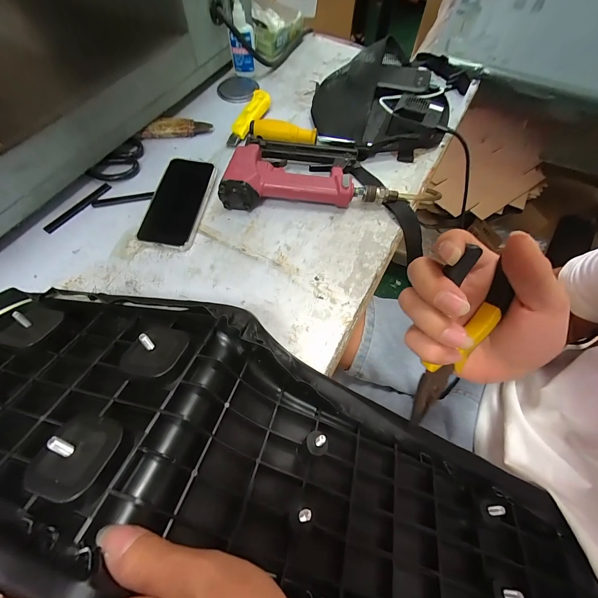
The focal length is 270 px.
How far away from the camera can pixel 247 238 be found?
0.395 metres

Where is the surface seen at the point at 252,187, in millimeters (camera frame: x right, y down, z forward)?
(-67, -161, 403)

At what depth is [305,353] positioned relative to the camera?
0.326 metres

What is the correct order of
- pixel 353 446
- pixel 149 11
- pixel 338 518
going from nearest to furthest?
1. pixel 338 518
2. pixel 353 446
3. pixel 149 11

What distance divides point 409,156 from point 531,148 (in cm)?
117.3

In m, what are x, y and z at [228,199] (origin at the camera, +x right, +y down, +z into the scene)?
(-0.102, -0.144, 0.403)

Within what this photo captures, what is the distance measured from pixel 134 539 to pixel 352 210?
42.4cm

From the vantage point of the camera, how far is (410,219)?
0.418 m

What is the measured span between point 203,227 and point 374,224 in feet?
0.835

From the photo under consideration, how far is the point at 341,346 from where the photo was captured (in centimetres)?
33.1

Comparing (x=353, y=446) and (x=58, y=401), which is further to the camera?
(x=353, y=446)

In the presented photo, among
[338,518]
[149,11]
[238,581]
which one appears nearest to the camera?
[238,581]

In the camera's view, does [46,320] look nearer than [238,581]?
No

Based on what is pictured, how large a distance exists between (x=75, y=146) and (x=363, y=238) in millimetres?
441

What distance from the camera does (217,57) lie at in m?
0.543

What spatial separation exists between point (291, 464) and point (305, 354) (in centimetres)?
12.4

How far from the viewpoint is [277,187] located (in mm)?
405

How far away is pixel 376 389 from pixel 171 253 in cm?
38.5

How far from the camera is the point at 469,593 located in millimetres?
195

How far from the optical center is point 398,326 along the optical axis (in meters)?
0.441

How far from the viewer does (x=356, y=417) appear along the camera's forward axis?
0.249m

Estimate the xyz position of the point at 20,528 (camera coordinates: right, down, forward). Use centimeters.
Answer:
(-15.0, 12.4, 14.2)

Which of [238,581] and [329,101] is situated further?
[329,101]
